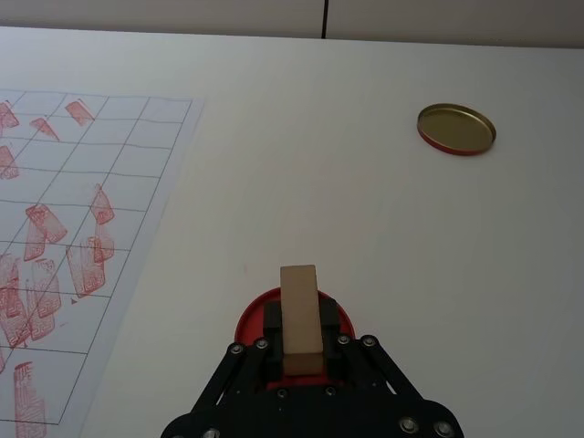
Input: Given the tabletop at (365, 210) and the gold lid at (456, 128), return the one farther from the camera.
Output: The gold lid
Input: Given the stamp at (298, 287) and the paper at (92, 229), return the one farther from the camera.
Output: The paper
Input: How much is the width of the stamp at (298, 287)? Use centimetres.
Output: Approximately 1.7 cm
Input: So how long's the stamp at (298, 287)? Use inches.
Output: Approximately 1.9 in
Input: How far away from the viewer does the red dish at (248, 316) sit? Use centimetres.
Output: Approximately 19.6 cm
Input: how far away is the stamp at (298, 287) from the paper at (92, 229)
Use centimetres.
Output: Approximately 15.7 cm
